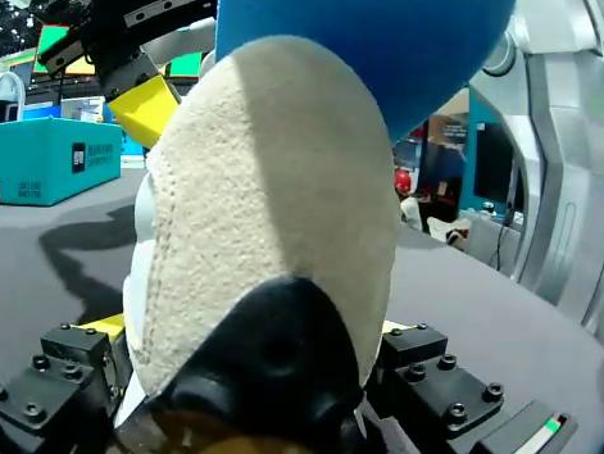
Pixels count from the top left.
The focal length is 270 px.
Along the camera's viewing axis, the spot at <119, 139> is 55.5 centimetres out.
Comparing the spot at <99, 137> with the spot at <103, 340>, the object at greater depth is the spot at <99, 137>.
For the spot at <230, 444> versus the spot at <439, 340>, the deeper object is the spot at <439, 340>.
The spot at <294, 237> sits 5.0 centimetres from the camera.
